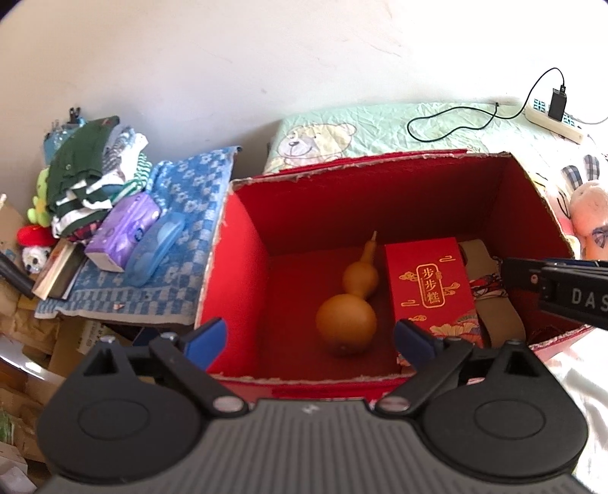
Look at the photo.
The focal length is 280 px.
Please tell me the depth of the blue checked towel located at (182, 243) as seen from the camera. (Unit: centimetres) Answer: 45.2
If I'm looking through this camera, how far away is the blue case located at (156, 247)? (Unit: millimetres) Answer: 429
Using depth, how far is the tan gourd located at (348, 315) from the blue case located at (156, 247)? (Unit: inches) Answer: 14.0
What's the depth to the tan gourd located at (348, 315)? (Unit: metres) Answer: 0.247
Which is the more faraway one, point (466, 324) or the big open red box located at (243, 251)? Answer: big open red box located at (243, 251)
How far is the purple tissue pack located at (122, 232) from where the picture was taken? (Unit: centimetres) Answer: 43.0
